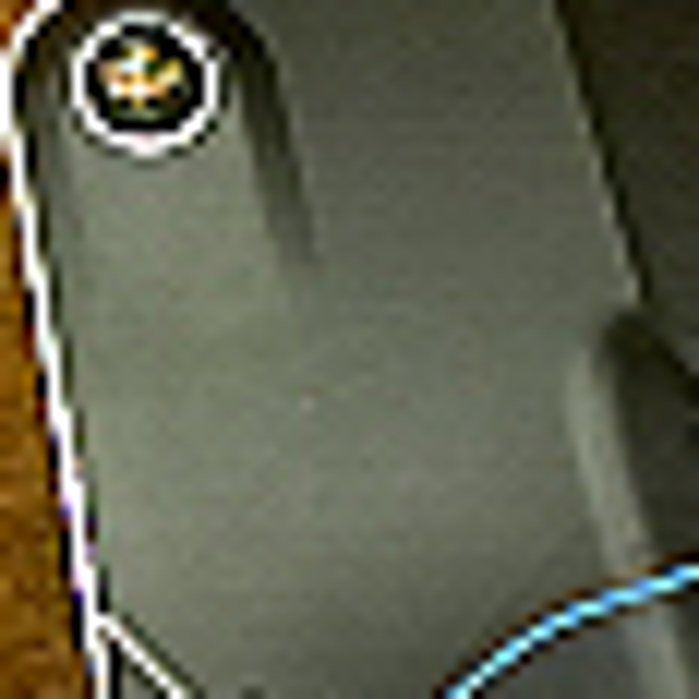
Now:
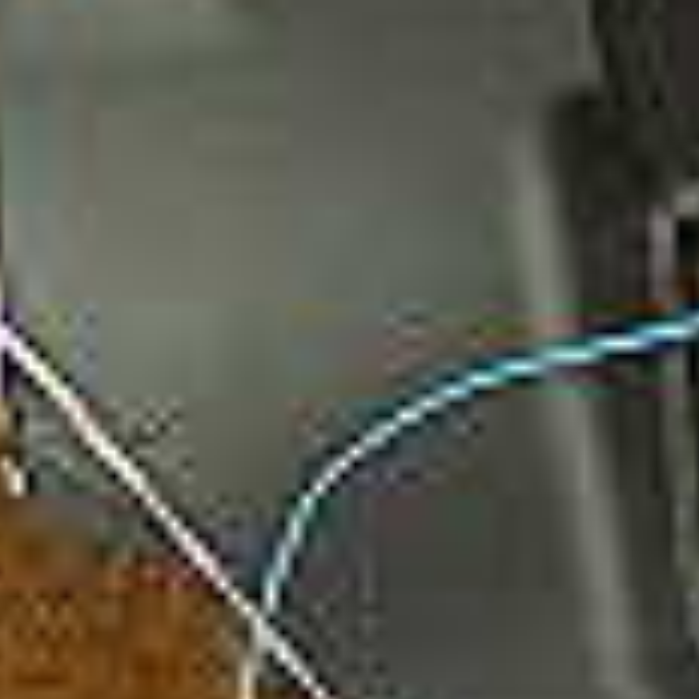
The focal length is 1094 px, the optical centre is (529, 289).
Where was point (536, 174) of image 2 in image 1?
[590, 404]
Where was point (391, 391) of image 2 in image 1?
[474, 640]
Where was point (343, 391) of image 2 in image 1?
[428, 645]
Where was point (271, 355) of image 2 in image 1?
[357, 615]
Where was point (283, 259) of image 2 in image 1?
[360, 518]
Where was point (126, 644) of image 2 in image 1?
out of view
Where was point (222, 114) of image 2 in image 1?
[290, 385]
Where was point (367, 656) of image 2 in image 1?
out of view
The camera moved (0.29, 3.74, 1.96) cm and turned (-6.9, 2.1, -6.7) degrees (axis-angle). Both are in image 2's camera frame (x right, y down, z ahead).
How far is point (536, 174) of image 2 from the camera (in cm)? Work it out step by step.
Same point in image 1: (590, 404)
Lens distortion: small
Corrected for the turn = (590, 404) rotated by (6.9, -2.1, 6.7) degrees = (544, 276)
Parallax in y = 276 - 174 = 102 px
Pixels from centre = 276 - 289 = -13 px
Depth = (focal length * move down - pixels from centre * move ahead) / parallax = (1094 * 3.74 - (-13) * 1.96) / 102 = (4091.56 - (-25.48)) / 102 = 4117.04 / 102 = 40.4 cm
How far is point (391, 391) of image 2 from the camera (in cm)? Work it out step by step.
Same point in image 1: (474, 640)
Lens distortion: small
Corrected for the turn = (474, 640) rotated by (6.9, -2.1, 6.7) degrees = (404, 490)
Parallax in y = 490 - 391 = 99 px
Pixels from centre = 490 - 289 = 201 px
Depth = (focal length * move down - pixels from centre * move ahead) / parallax = (1094 * 3.74 - 201 * 1.96) / 99 = (4091.56 - 393.96) / 99 = 3697.6 / 99 = 37.3 cm
